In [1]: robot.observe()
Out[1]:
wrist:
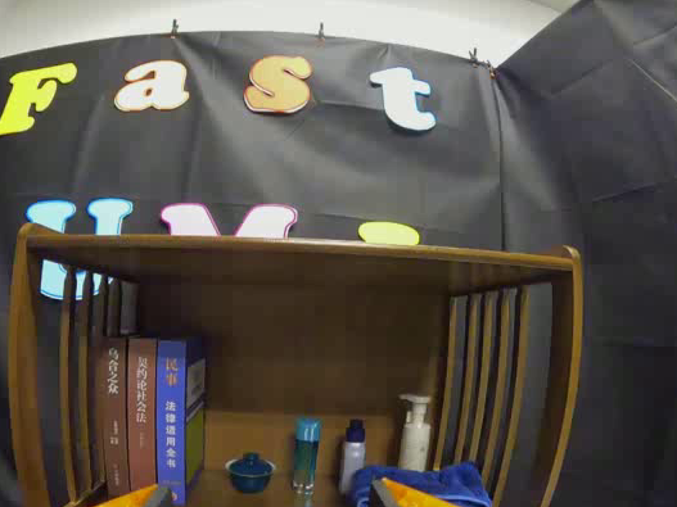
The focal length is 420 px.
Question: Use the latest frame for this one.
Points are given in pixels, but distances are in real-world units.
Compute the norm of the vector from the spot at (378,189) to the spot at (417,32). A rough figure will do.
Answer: 93 cm

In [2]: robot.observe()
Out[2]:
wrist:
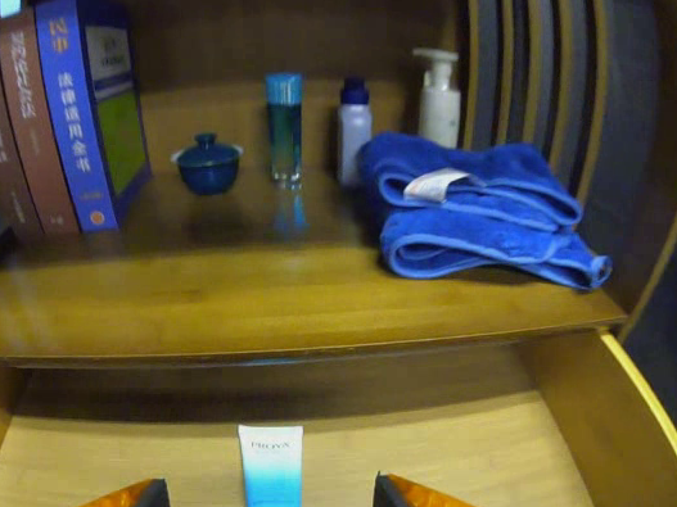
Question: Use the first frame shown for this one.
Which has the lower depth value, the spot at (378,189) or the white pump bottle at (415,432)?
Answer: The white pump bottle at (415,432)

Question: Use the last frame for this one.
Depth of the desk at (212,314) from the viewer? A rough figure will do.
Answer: 25 cm

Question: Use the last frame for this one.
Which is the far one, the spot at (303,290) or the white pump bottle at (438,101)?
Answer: The white pump bottle at (438,101)

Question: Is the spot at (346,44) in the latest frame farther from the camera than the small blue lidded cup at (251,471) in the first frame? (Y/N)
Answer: N

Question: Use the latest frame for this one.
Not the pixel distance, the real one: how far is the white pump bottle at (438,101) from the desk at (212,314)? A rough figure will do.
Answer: 35 cm

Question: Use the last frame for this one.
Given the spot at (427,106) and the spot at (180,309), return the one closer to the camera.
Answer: The spot at (180,309)

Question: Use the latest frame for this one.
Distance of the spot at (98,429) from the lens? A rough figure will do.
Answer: 27 cm

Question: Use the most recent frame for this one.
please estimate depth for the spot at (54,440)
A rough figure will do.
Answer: 25 cm

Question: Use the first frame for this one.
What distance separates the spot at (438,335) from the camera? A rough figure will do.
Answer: 73 cm

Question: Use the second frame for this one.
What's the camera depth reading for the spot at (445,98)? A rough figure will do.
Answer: 42 cm

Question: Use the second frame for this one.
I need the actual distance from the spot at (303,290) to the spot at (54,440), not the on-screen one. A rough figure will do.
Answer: 25 cm

